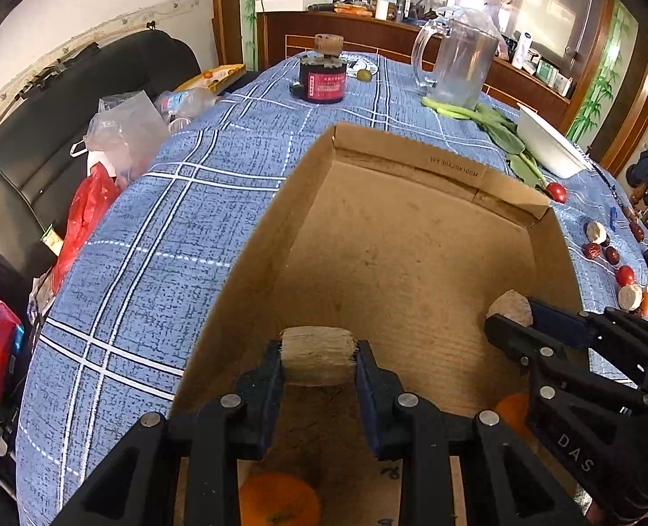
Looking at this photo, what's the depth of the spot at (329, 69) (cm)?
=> 25.8 centimetres
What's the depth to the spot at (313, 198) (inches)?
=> 7.5 inches
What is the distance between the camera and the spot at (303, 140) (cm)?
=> 22.4 centimetres
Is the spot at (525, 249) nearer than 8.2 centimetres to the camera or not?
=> No
